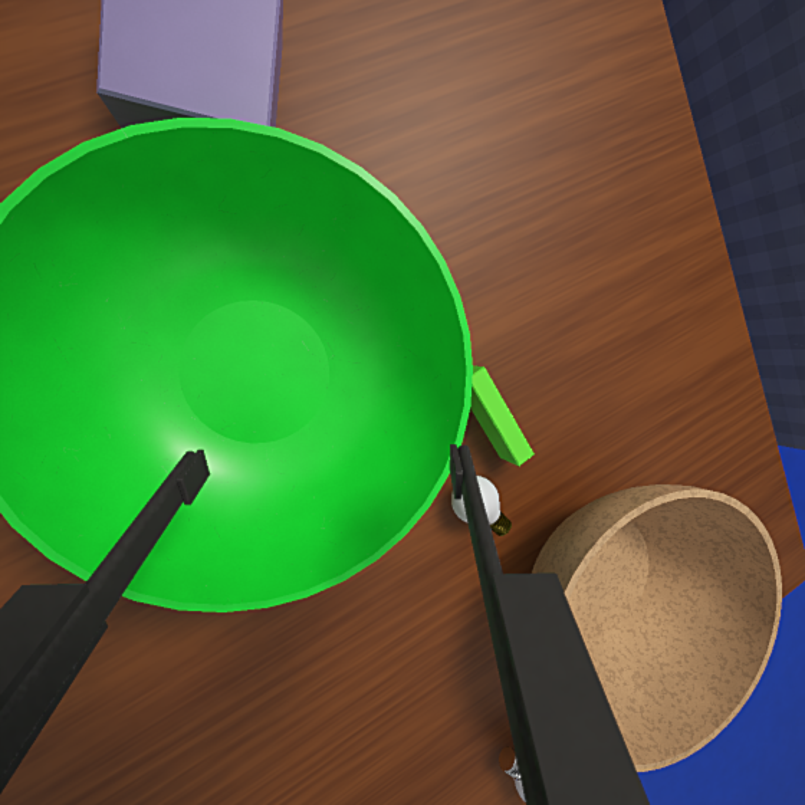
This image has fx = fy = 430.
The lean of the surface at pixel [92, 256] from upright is 32°.
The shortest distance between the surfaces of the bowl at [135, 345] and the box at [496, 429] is 3 centimeters.
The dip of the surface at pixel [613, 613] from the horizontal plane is 0°.
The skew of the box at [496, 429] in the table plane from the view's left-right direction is 57°.
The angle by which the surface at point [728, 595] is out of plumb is 21°.
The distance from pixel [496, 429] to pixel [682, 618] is 19 centimeters.
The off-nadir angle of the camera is 17°.
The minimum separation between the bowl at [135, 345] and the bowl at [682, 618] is 8 centimeters.
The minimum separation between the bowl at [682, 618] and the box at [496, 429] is 4 centimeters.
